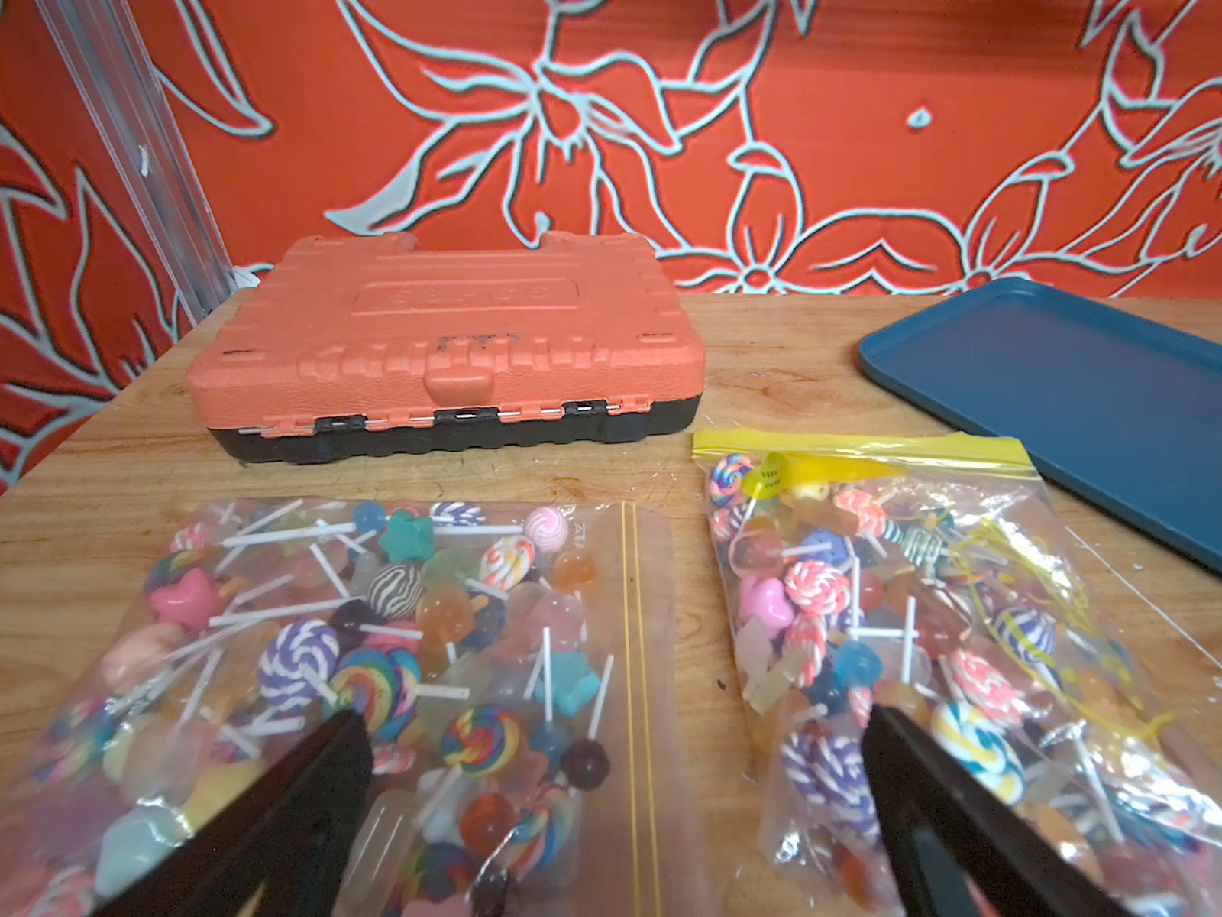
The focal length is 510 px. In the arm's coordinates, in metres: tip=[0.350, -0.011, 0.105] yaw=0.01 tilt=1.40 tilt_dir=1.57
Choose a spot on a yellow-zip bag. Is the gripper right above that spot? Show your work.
Yellow-zip bag: pixel (902, 619)
Going straight down, the gripper lands at: (604, 896)
Offset right in the picture ≈ 0.109 m
Offset up in the picture ≈ 0.069 m
Picture right, in the arm's axes = (cos(yaw), sin(yaw)) = (cos(0.01), sin(0.01)) = (1.000, 0.010)
Picture up, in the arm's axes = (-sin(yaw), cos(yaw)) = (-0.010, 1.000)
Move = offset right * picture right + offset up * picture up = 0.109 * (1.000, 0.010) + 0.069 * (-0.010, 1.000) = (0.108, 0.070) m
Target = tip + move = (0.350, -0.011) + (0.108, 0.070) = (0.458, 0.059) m
Distance to move = sqrt(0.108^2 + 0.070^2) = 0.129 m
Lined up (within 0.02 m)? 0.129 >= 0.02, so no
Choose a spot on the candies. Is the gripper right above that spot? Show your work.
Candies: pixel (376, 604)
Going straight down, the gripper lands at: (604, 896)
Offset right in the picture ≈ -0.086 m
Offset up in the picture ≈ 0.077 m
Picture right, in the arm's axes = (cos(yaw), sin(yaw)) = (cos(0.01), sin(0.01)) = (1.000, 0.010)
Picture up, in the arm's axes = (-sin(yaw), cos(yaw)) = (-0.010, 1.000)
Move = offset right * picture right + offset up * picture up = -0.086 * (1.000, 0.010) + 0.077 * (-0.010, 1.000) = (-0.087, 0.076) m
Target = tip + move = (0.350, -0.011) + (-0.087, 0.076) = (0.263, 0.065) m
Distance to move = sqrt((-0.087)^2 + 0.076^2) = 0.116 m
Lined up (within 0.02 m)? 0.116 >= 0.02, so no
